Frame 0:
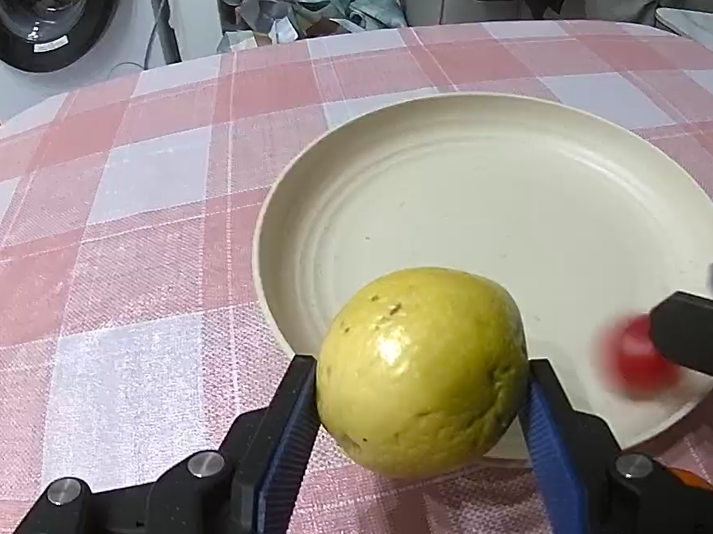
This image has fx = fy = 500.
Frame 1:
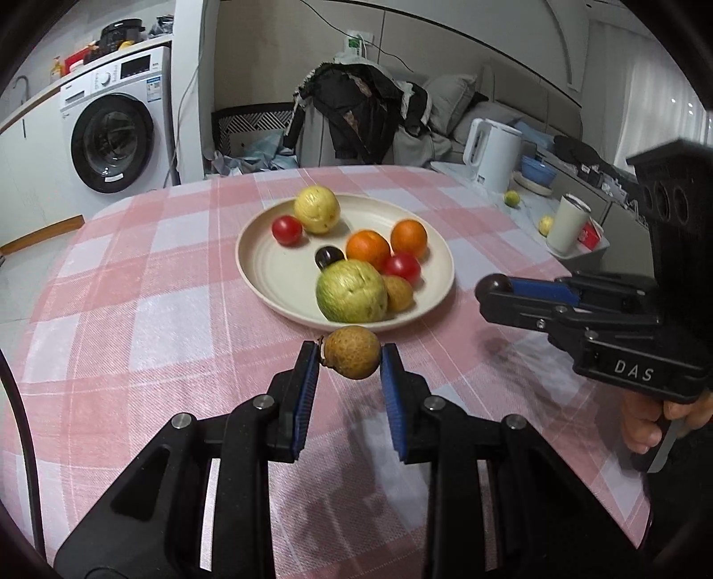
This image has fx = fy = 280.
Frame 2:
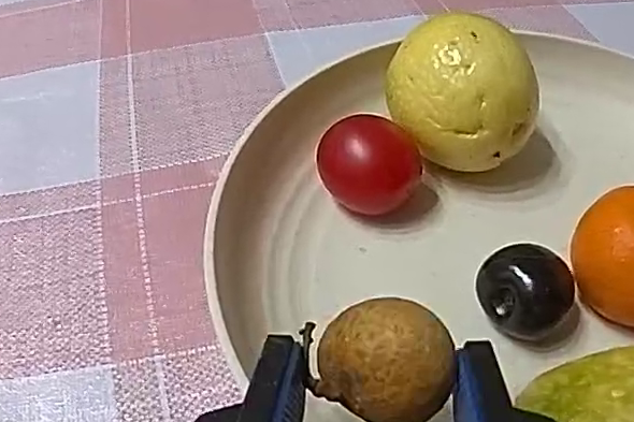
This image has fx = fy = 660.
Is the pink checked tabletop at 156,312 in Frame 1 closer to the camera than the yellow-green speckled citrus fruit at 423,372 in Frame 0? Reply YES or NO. NO
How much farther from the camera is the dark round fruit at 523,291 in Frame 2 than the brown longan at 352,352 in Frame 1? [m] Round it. 0.05 metres
